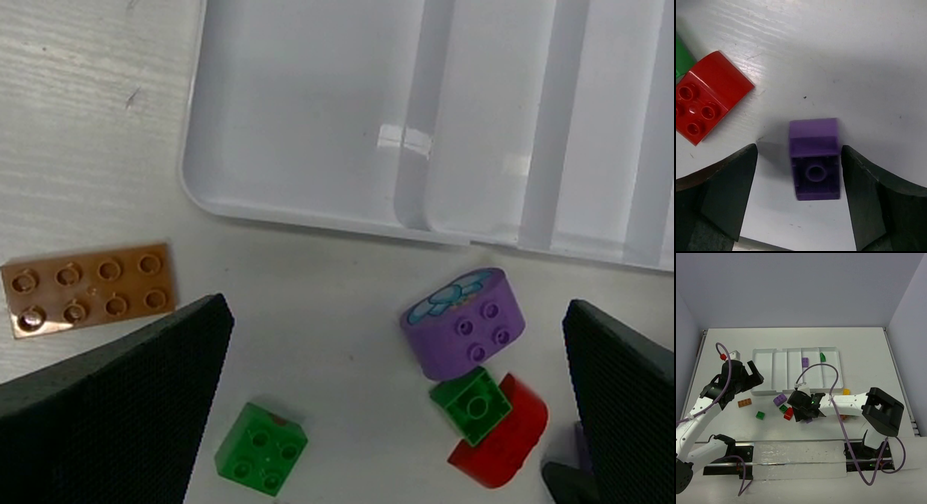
jaw tips to the round purple brick located at (462, 320) forward along the approach axis:
7.2 cm
TCP lateral offset to the round purple brick located at (462, 320):
Right by 2.7 cm
